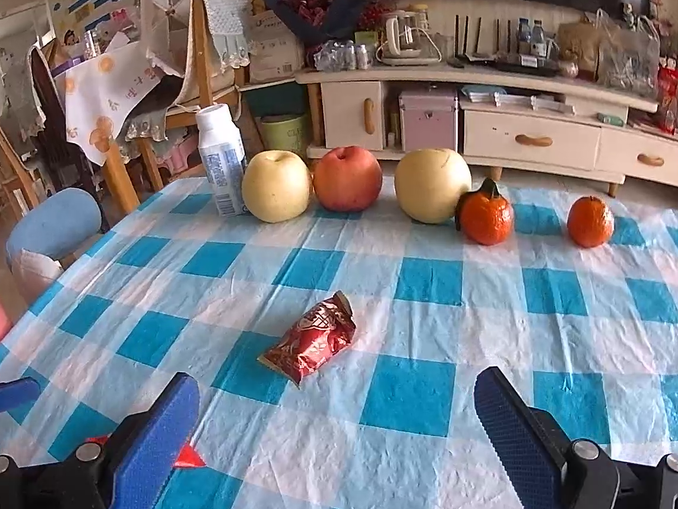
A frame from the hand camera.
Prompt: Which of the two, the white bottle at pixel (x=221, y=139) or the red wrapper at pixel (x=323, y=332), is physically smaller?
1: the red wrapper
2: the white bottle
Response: 1

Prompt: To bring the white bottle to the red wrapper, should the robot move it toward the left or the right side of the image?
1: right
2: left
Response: 1

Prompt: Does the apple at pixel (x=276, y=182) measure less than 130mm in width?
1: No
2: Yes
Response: 2

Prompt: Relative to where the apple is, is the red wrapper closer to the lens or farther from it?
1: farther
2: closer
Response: 2

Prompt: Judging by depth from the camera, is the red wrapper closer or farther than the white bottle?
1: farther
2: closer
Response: 2

